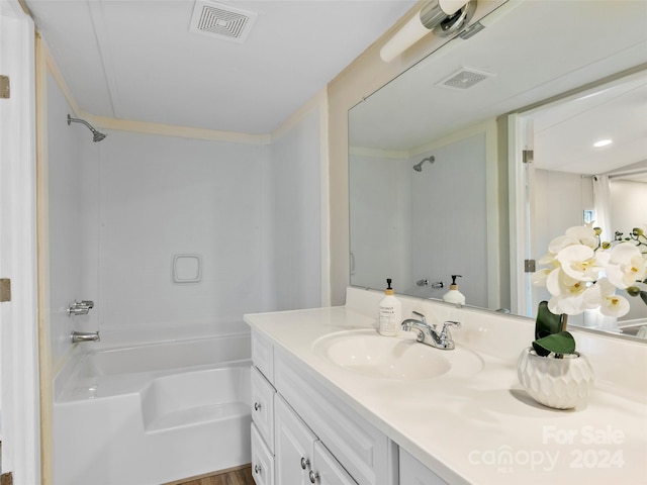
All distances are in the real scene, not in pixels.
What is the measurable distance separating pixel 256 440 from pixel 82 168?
7.08 ft

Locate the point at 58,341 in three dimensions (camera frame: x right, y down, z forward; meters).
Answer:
(-1.35, 0.50, 1.86)

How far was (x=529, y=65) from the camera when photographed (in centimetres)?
102

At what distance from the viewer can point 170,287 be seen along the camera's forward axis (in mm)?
2844

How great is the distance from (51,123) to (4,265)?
72cm

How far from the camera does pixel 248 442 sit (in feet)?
6.92

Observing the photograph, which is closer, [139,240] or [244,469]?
[244,469]

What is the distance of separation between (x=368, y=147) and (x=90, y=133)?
6.85 feet

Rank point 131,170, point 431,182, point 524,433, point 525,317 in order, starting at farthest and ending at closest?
point 131,170, point 431,182, point 525,317, point 524,433

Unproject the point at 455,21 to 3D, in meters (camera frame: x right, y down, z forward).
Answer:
(0.43, -0.73, 1.20)

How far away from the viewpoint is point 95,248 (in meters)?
2.62

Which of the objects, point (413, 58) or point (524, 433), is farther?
point (413, 58)

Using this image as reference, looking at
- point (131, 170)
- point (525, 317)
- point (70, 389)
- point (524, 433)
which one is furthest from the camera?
point (131, 170)

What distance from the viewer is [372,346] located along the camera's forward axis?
1.31 m

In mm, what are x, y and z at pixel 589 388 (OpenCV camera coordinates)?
(505, 277, 693)

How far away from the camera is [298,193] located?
101 inches

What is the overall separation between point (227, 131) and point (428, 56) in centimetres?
201

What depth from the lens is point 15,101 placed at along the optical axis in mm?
1475

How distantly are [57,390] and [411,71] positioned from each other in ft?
7.20

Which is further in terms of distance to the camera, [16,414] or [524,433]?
[16,414]

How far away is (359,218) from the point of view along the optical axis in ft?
6.13

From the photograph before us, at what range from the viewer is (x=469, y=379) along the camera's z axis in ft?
2.90

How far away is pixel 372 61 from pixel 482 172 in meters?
0.89
